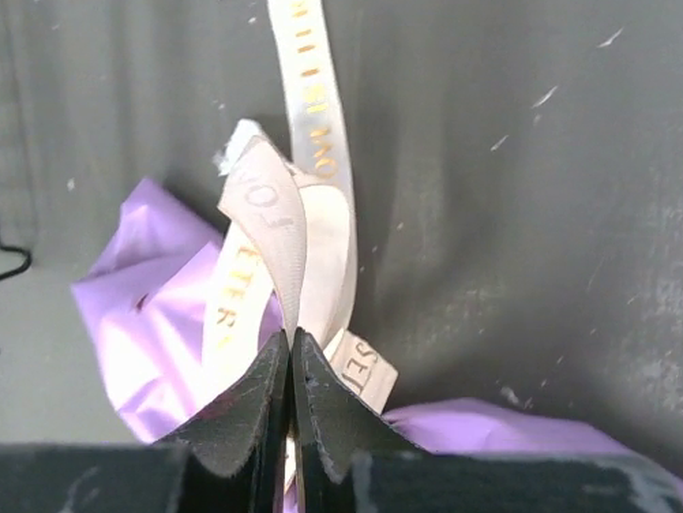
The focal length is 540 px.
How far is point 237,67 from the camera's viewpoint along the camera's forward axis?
254 millimetres

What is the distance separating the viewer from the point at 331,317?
0.657 feet

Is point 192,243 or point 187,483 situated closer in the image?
point 187,483

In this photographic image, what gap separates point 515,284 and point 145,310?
0.505 feet

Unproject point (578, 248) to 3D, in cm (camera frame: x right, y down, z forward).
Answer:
(9.1, -0.3, 21.0)

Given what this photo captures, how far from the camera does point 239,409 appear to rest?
3.46 inches

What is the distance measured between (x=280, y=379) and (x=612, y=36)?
0.171m

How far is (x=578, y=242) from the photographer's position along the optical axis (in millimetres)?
210

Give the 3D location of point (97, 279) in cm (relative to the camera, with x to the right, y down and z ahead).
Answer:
(-11.9, 1.1, 25.3)

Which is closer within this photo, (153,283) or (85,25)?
(153,283)

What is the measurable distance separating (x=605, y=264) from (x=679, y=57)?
73 millimetres

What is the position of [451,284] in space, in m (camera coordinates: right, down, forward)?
(0.047, 0.012, 0.232)

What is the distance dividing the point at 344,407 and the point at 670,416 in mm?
174

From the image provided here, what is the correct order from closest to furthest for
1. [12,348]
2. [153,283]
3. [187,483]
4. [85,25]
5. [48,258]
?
[187,483] < [153,283] < [85,25] < [48,258] < [12,348]

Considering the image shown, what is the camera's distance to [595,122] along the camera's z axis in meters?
0.200

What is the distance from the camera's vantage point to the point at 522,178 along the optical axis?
0.213 m

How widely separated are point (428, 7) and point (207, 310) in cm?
14.7

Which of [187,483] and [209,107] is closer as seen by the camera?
[187,483]

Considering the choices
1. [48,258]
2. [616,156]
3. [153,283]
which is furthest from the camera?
[48,258]

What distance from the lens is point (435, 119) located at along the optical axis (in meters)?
0.222

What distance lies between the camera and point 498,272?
22.4 centimetres

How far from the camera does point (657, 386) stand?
0.208 m

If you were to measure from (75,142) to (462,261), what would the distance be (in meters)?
0.233
